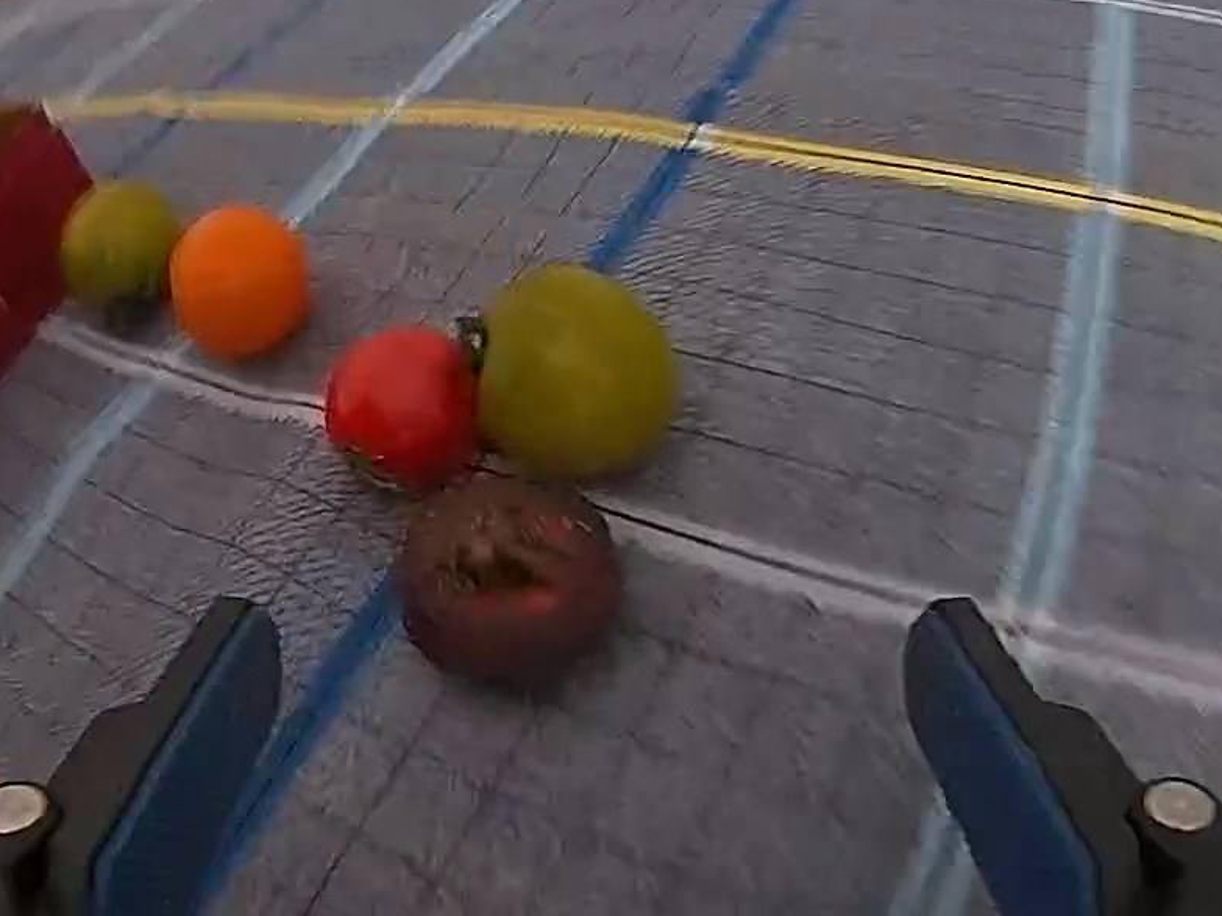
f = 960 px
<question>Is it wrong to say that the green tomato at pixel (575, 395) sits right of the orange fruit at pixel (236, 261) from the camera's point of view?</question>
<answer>No.</answer>
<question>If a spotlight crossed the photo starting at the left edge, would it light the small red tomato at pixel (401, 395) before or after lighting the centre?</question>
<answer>Before.</answer>
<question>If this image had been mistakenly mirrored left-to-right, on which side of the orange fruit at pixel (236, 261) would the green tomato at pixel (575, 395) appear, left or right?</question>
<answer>Left.</answer>
